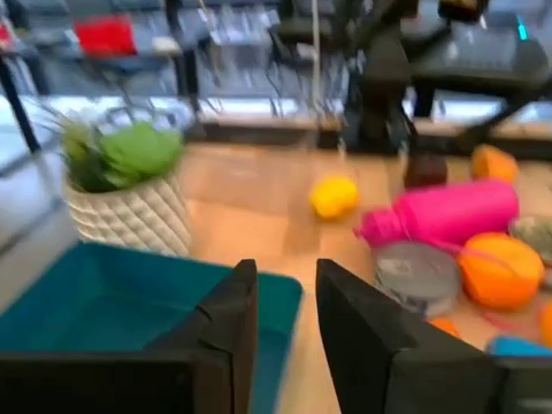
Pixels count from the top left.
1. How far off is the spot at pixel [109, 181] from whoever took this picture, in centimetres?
36.1 cm.
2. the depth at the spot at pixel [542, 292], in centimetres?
Estimated at 42.1 cm.
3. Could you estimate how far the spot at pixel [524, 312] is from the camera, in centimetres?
I'd estimate 39.8 cm.
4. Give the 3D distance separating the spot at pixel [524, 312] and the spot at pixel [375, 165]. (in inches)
Straight line: 13.0 in.
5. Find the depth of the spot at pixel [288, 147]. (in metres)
About 0.714 m.
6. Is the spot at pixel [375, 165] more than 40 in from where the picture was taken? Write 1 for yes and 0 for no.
0
